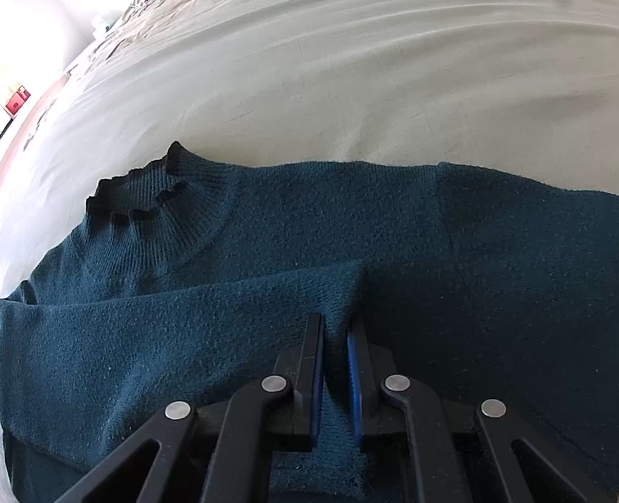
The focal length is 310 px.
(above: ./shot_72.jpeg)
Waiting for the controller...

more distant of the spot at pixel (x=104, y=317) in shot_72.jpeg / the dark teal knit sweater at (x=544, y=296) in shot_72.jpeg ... the spot at pixel (x=104, y=317) in shot_72.jpeg
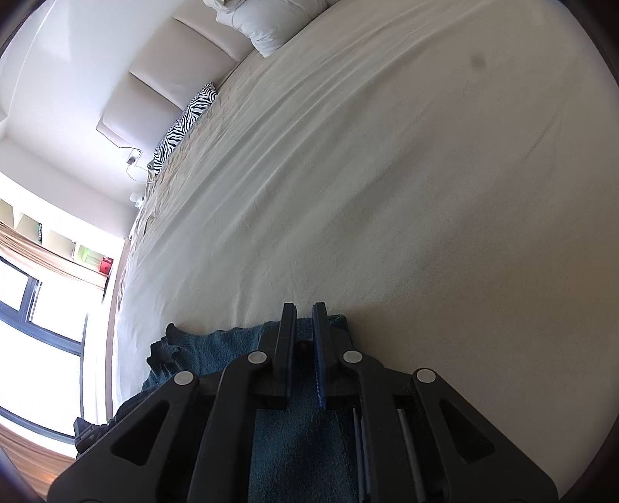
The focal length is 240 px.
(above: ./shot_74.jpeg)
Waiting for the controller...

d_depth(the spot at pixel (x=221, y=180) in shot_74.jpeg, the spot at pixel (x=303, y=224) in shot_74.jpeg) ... 17.1 cm
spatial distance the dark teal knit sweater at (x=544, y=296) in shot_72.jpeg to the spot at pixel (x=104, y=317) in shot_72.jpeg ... 24.2 cm
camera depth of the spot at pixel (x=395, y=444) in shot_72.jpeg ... 6.3 cm
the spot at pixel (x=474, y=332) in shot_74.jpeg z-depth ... 9.2 cm
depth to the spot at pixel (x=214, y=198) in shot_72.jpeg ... 18.1 cm
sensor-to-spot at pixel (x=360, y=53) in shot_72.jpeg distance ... 21.8 cm
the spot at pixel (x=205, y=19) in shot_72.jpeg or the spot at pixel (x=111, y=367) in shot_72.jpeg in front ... the spot at pixel (x=111, y=367) in shot_72.jpeg
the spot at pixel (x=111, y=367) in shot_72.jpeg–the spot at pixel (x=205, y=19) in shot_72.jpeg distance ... 52.4 cm
